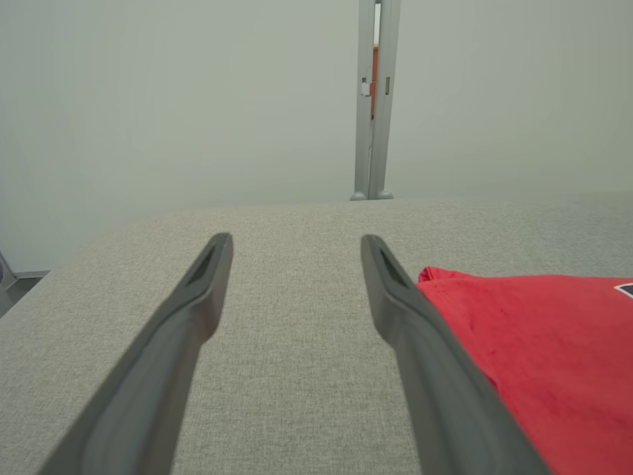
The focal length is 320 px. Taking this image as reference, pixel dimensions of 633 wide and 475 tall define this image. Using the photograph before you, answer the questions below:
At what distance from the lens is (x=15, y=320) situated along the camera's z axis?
0.951ft

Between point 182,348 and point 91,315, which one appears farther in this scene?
point 91,315

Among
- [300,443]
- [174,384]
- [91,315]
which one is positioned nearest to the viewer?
[174,384]

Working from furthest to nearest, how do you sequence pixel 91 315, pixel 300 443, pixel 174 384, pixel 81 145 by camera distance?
pixel 81 145
pixel 91 315
pixel 300 443
pixel 174 384

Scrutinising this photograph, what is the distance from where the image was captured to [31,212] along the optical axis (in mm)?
746

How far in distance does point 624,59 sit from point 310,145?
2.277ft

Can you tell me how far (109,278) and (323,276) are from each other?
9.18 inches

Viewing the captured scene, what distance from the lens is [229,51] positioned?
2.039 feet

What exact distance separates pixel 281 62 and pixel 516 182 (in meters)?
0.64

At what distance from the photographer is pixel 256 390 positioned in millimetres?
219

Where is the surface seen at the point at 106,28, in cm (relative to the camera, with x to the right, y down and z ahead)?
(-41.2, -41.4, 57.2)

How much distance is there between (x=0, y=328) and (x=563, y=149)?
3.527ft

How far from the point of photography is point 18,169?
0.69m

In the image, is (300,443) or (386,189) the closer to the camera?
(300,443)

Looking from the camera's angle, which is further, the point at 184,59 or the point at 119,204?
the point at 119,204

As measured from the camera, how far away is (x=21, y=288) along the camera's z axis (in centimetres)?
84.3

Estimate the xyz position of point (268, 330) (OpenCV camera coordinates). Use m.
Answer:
(-0.039, 0.075, 0.260)

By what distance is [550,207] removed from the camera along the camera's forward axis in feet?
1.45

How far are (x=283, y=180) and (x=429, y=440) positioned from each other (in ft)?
2.43

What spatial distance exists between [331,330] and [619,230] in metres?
0.36

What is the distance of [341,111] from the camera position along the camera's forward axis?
70.6 cm

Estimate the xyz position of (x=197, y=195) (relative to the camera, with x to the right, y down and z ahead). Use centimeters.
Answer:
(-29.5, -10.5, 77.3)

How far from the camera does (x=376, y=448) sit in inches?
7.50
